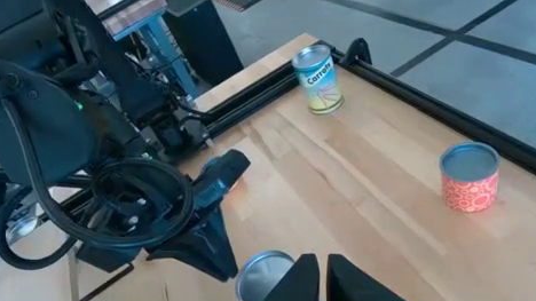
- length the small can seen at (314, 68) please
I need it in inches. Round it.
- Somewhere around 5 in.
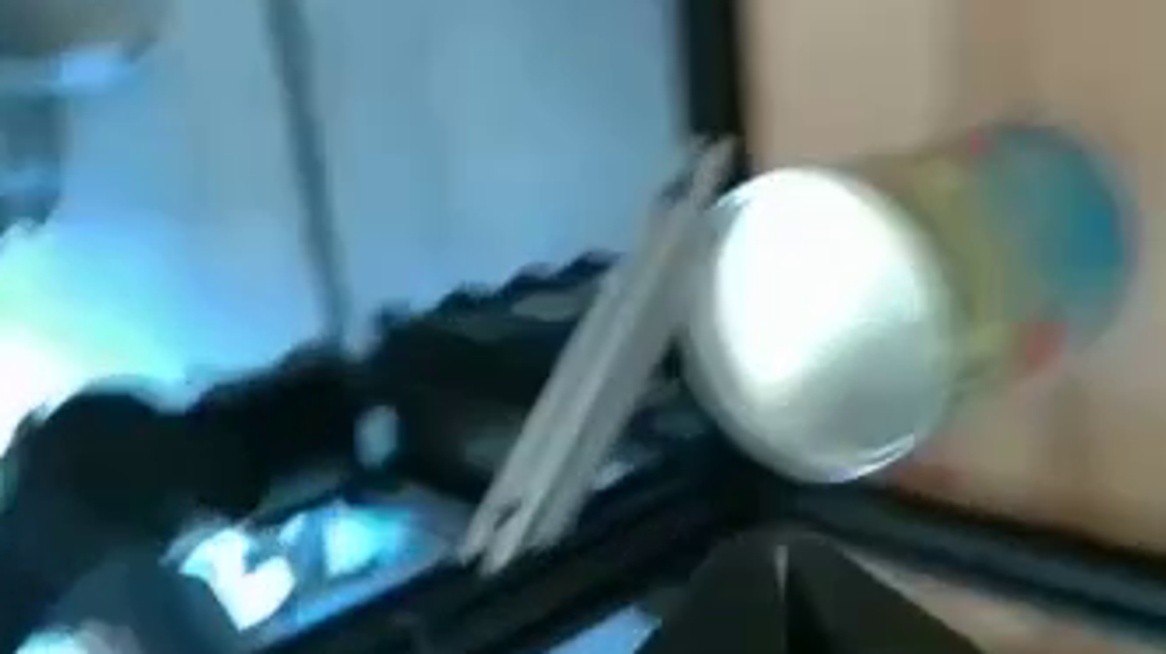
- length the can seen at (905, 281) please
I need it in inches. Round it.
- Somewhere around 5 in.
